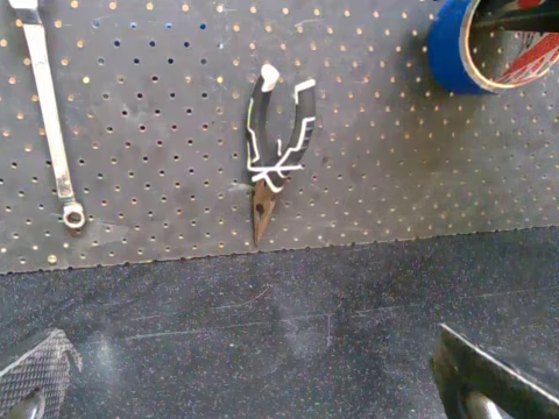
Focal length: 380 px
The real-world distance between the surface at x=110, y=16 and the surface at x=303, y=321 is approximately 27.5 centimeters.
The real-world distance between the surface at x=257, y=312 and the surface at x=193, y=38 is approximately 22.3 centimeters.
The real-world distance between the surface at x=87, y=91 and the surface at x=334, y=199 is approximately 24.2 centimeters.
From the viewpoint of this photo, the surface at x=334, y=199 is 38.3 centimeters away.
